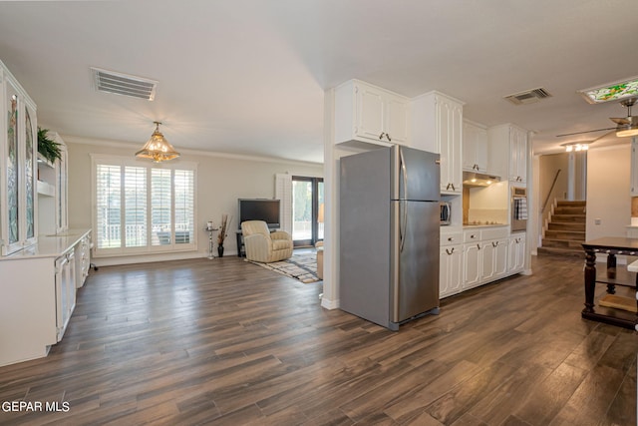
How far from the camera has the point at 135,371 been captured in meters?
2.18

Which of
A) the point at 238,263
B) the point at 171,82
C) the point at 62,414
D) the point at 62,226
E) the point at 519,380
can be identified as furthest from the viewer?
the point at 238,263

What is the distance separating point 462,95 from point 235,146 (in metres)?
4.79

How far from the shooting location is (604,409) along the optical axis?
5.77 feet

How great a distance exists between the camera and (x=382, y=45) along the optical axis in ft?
8.34

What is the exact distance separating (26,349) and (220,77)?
9.68 ft

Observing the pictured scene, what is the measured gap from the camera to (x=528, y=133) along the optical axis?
5309 millimetres

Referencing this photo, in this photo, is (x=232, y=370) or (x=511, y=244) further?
(x=511, y=244)

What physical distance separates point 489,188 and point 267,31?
14.6 feet

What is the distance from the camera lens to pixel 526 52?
2633 mm

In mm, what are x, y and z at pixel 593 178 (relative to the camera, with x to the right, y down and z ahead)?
(6353, -807, 6895)

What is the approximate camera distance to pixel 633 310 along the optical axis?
3.25m

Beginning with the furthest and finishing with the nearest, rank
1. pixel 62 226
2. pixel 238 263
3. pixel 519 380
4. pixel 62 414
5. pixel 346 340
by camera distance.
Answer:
pixel 238 263 → pixel 62 226 → pixel 346 340 → pixel 519 380 → pixel 62 414

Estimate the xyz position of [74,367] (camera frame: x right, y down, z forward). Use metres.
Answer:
(-1.83, 1.16, 2.23)

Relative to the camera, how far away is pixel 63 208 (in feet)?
16.5

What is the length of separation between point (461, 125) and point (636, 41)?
1659 mm

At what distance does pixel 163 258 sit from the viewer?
676 centimetres

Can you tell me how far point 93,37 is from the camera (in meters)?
2.43

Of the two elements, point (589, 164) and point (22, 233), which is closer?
point (22, 233)

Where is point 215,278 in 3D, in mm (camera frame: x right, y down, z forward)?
(-1748, 1115, 5051)

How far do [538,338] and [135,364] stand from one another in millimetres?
3455

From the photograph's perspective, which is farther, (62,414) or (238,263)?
(238,263)

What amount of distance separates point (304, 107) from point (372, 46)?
5.70 feet
